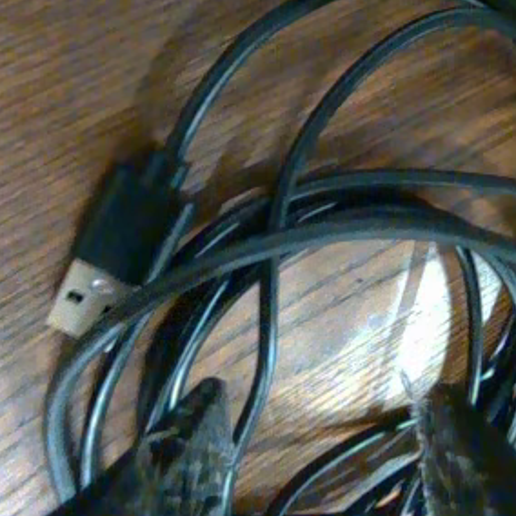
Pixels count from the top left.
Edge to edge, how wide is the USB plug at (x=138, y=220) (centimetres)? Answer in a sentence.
A grasp on the USB plug at (x=138, y=220) requires a jaw opening of about 1.5 cm.
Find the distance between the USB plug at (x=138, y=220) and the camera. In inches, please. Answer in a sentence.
The camera sees the USB plug at (x=138, y=220) at a depth of 4.1 in.
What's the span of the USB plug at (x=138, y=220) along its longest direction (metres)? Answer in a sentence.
At its longest, the USB plug at (x=138, y=220) measures roughly 0.037 m.
